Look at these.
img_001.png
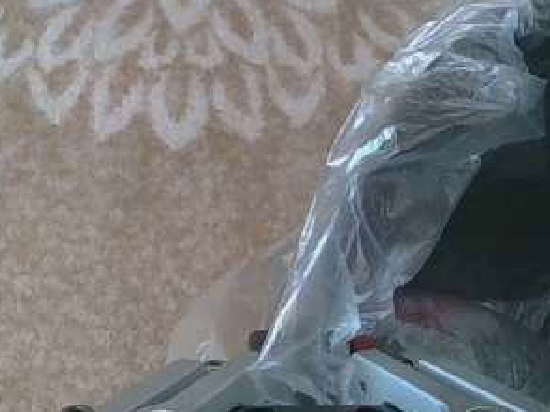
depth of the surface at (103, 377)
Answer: 45 centimetres
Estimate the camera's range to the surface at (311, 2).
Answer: 54 centimetres
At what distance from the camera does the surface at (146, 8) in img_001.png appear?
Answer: 53 centimetres
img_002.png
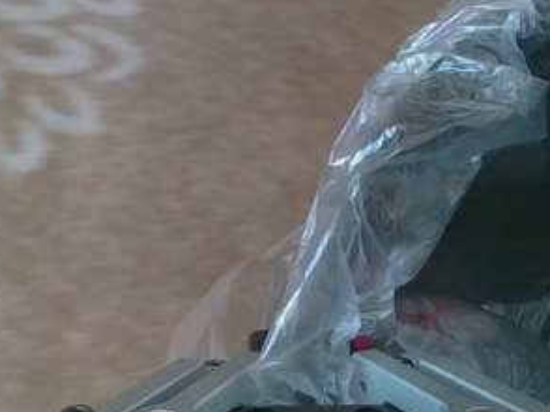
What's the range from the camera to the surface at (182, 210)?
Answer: 49 centimetres
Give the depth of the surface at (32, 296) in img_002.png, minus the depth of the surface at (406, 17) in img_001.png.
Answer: -9 centimetres
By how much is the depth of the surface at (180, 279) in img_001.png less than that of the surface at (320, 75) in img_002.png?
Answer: 7 centimetres
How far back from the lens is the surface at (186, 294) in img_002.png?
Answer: 47 centimetres
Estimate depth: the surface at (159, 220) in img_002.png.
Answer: 48 centimetres
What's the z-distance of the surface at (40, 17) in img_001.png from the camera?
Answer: 52 centimetres
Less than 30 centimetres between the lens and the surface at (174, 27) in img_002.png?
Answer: no
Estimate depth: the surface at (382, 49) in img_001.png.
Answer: 53 centimetres
